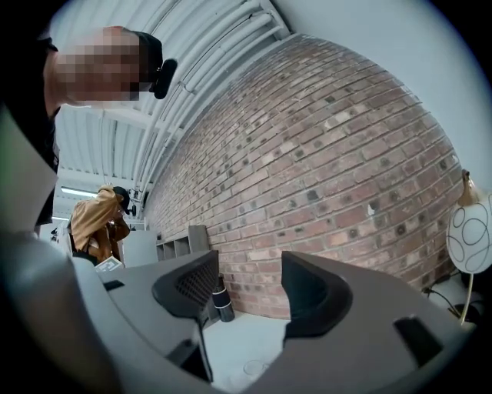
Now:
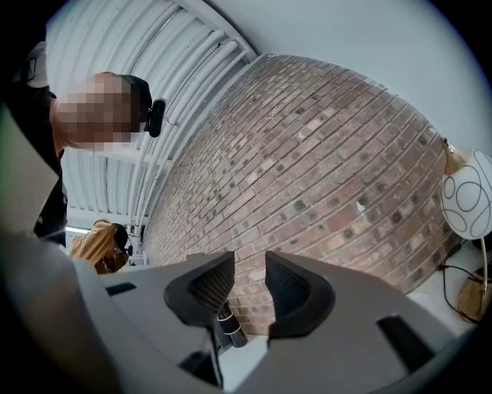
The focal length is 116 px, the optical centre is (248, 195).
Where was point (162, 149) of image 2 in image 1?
[175, 116]
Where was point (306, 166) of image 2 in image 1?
[326, 157]
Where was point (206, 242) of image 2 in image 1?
[210, 215]
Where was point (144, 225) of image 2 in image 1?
[148, 191]
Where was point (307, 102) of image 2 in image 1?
[338, 92]
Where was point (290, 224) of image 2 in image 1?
[299, 212]
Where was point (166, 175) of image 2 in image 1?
[176, 144]
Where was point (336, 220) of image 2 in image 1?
[345, 217]
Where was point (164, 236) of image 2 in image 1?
[167, 204]
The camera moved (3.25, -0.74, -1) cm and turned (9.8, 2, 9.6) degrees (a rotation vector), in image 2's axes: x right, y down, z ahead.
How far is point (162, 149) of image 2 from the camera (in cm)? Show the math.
In image 1: (175, 116)
Lens distortion: too large to triangulate
Depth: about 113.9 cm
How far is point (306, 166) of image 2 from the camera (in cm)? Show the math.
In image 1: (326, 157)
Lens distortion: too large to triangulate
Depth: about 41.3 cm
